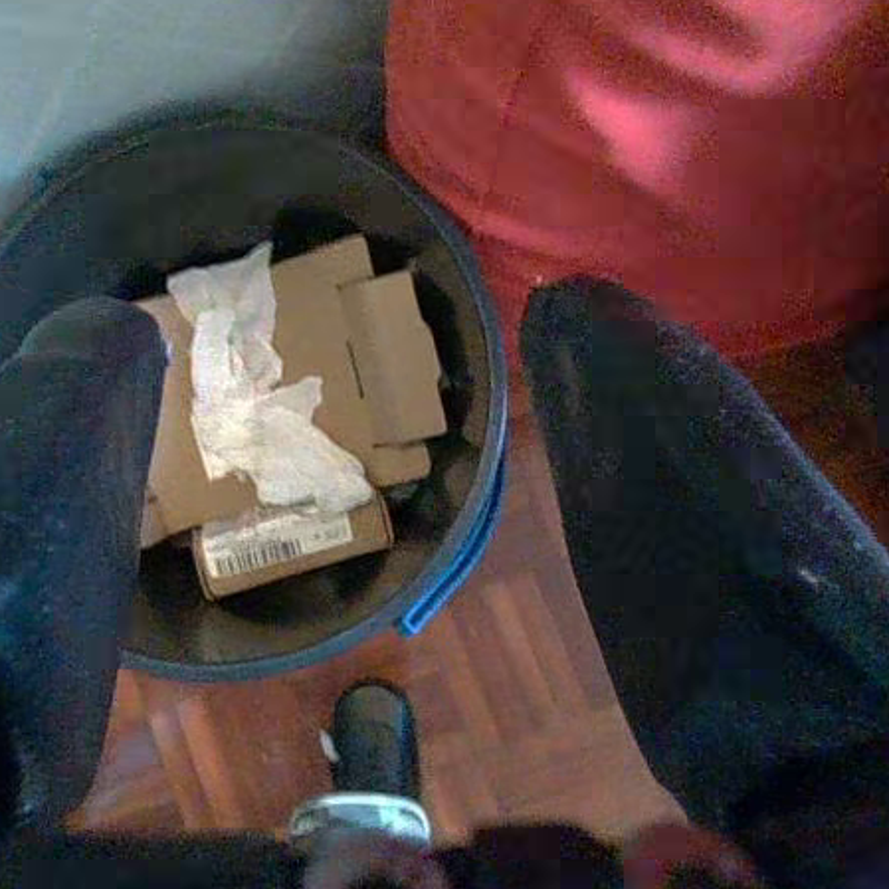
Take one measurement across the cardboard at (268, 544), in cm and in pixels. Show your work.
Real size ≈ 12.6 cm
Edge pixels: (197, 565), (387, 511)
Size in the image = √((387 - 197)² + (565 - 511)²) = 198 px
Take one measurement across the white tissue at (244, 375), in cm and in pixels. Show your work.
Real size ≈ 16.9 cm
Edge pixels: (201, 270), (298, 504)
Size in the image = √((298 - 201)² + (504 - 270)²) = 253 px
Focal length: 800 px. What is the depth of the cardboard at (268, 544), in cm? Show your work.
Distance = focal length · real size / size in the image = 800 · 12.6 / 198 = 50.9 cm
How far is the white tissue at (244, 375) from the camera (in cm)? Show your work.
Distance = focal length · real size / size in the image = 800 · 16.9 / 253 = 53.4 cm
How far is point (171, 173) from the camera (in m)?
0.439
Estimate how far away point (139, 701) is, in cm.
66.3
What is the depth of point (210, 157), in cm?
43.4
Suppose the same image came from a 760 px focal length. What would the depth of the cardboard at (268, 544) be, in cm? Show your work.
Distance = focal length · real size / size in the image = 760 · 12.6 / 198 = 48.4 cm
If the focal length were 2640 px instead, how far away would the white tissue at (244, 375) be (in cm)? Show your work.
Distance = focal length · real size / size in the image = 2640 · 16.9 / 253 = 176.3 cm
